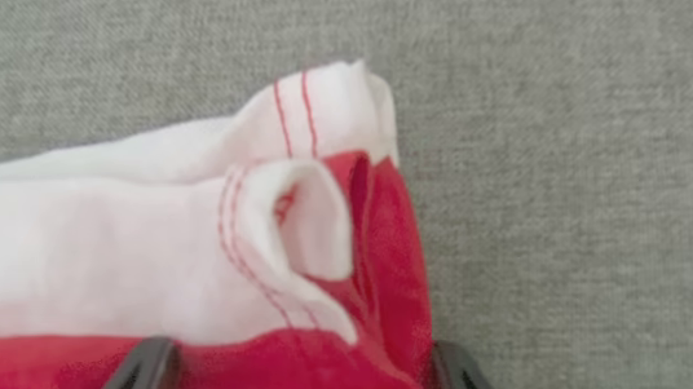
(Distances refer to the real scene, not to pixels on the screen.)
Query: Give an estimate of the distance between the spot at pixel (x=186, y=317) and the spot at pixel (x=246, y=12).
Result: The spot at pixel (x=186, y=317) and the spot at pixel (x=246, y=12) sit about 6.1 cm from each other.
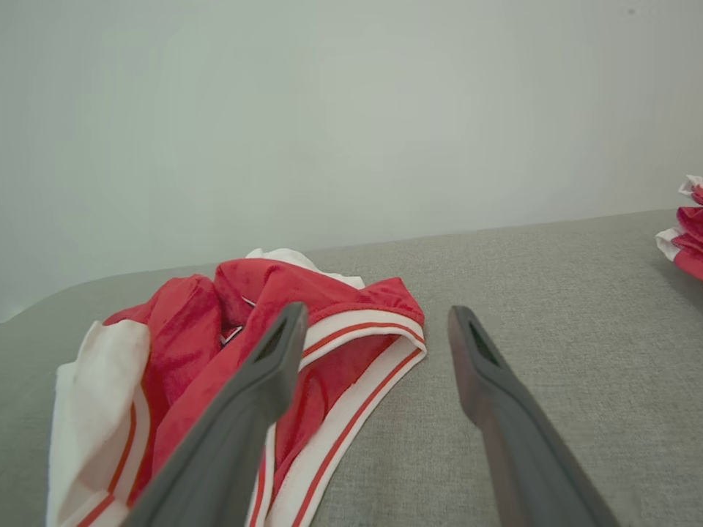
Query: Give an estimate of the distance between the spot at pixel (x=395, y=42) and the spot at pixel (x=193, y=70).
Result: The spot at pixel (x=395, y=42) and the spot at pixel (x=193, y=70) sit about 35.1 cm from each other.
